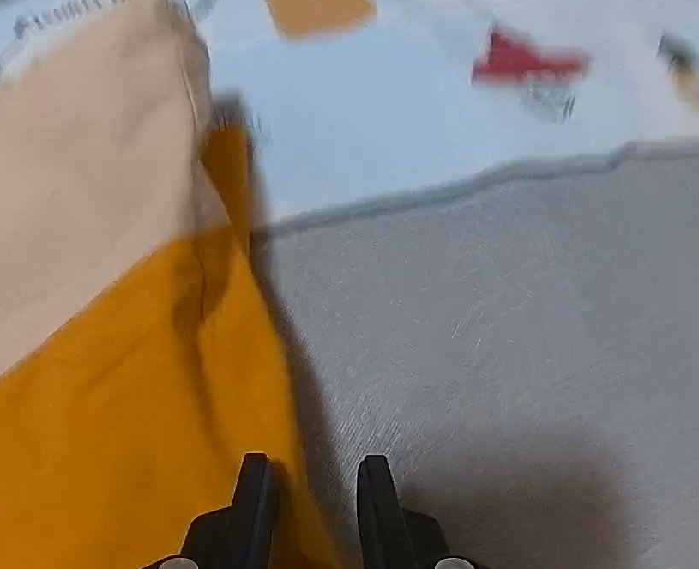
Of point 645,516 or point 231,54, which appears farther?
point 231,54

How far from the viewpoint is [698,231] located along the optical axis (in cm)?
21.5

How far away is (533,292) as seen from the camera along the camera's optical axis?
0.200m

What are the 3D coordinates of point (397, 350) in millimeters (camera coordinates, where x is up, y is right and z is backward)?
(-24, 17, -189)

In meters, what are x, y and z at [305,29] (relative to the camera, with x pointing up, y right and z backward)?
(0.146, -0.023, -0.277)

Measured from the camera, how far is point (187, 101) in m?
0.171

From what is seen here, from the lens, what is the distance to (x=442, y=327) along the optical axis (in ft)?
0.635

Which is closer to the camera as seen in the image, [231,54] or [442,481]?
[442,481]

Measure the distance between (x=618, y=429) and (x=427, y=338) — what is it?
0.267 ft

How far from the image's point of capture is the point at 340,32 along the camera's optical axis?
27.5cm

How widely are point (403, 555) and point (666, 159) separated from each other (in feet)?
0.809

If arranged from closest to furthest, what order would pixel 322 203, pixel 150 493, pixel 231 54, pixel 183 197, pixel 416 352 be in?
pixel 150 493, pixel 183 197, pixel 416 352, pixel 322 203, pixel 231 54

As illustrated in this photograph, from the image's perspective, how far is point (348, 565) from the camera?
5.99 inches

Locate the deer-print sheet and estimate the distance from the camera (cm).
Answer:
[437,92], 25.1 cm

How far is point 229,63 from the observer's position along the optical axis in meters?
0.265

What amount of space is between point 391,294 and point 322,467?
6.9 cm

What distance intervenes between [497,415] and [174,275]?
0.118 m

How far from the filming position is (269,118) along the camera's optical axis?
244 mm
